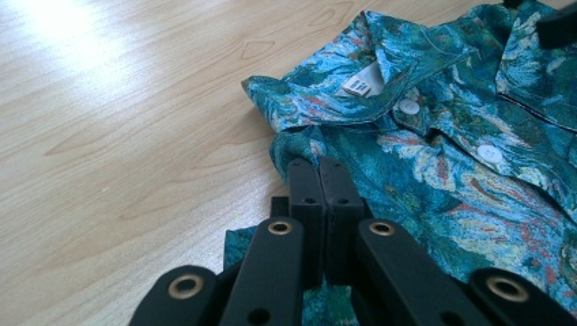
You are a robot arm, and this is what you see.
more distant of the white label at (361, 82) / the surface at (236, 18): the surface at (236, 18)
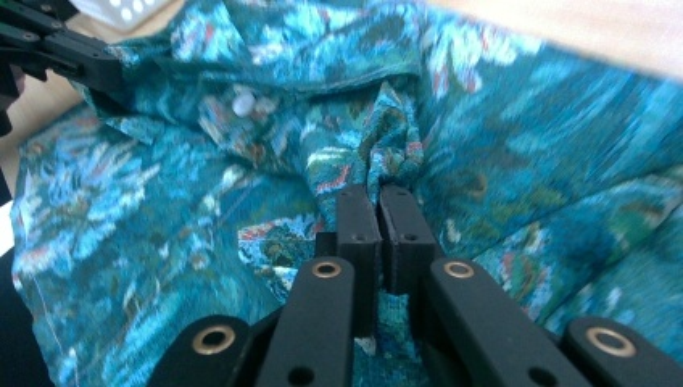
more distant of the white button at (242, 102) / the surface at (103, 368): the white button at (242, 102)
